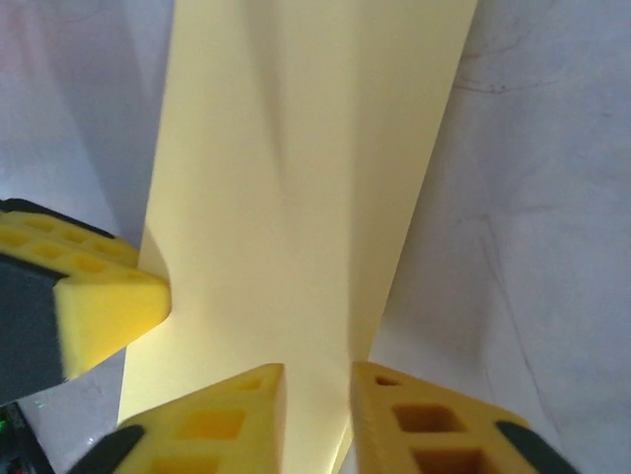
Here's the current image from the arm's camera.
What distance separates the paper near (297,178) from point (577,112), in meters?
Looks like 0.06m.
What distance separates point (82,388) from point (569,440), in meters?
Looks like 0.27m.
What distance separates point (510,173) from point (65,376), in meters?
Looks like 0.14m.
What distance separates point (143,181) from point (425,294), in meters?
Looks like 0.12m.
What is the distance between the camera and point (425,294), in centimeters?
9cm.
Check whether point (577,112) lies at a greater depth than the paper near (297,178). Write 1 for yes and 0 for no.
0
